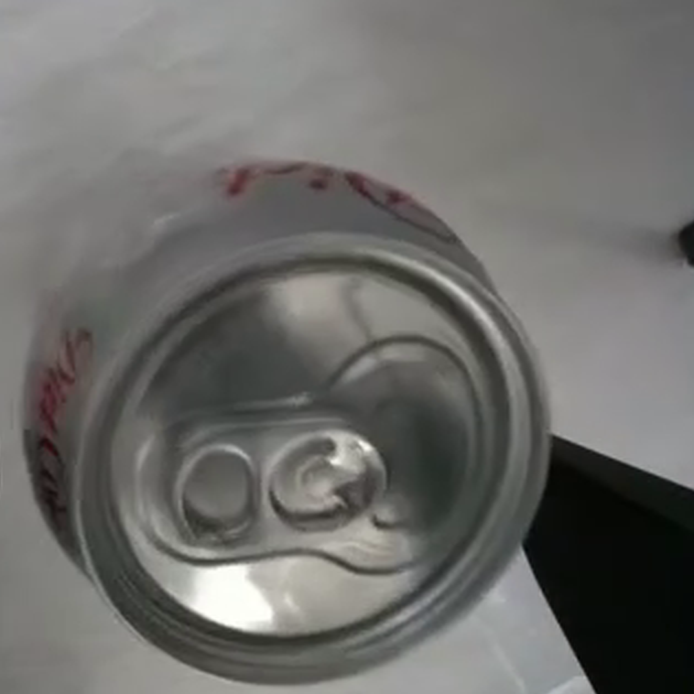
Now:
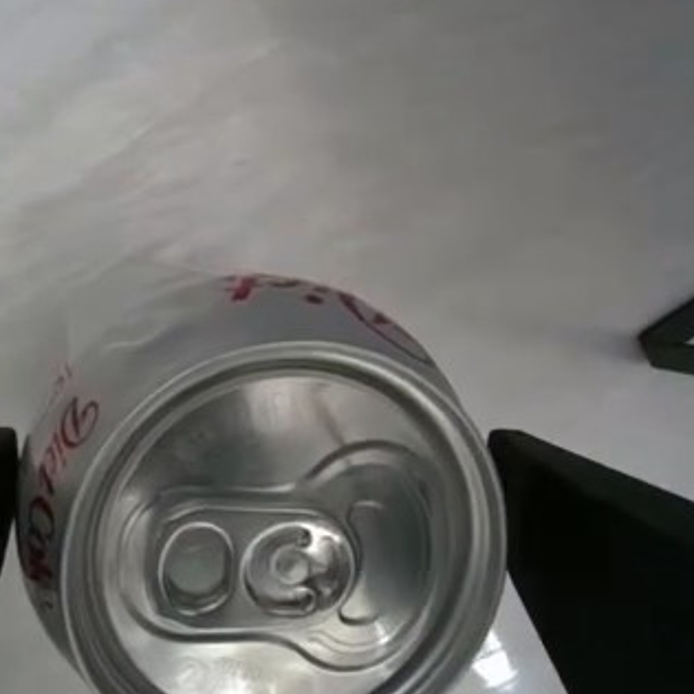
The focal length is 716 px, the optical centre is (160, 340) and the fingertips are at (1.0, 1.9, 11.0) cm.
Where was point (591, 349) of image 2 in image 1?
[626, 248]
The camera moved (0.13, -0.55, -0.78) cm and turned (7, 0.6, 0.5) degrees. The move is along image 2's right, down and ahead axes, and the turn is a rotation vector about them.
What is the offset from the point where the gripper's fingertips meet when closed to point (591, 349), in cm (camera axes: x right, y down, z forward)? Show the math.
In image 1: (626, 248)
Lens distortion: small
With the camera's turn undone = (626, 248) rotated by (-7, -0.6, -0.5) degrees = (611, 332)
Disparity in x = 611 − 591 = 20 px
Pixels from centre = 611 − 160 = 451 px
Depth = (focal length × move right − pixels from centre × move ahead) / disparity = (716 × 0.13 − 451 × (-0.78)) / 20 = (93.08 − (-351.78)) / 20 = 444.86 / 20 = 22.2 cm
Right of the camera = (x − centre x) × depth / focal length = (591 − 160) × 22.2 / 716 = 13.4 cm
Down from the camera = (y − centre y) × depth / focal length = (349 − 340) × 22.2 / 716 = 0.3 cm
Offset = (right, down, depth) − fingertips = (13.4, 0.3, 22.2) − (1.0, 1.9, 11.0) = (12.4, -1.6, 11.2) cm
Between the fingers? no
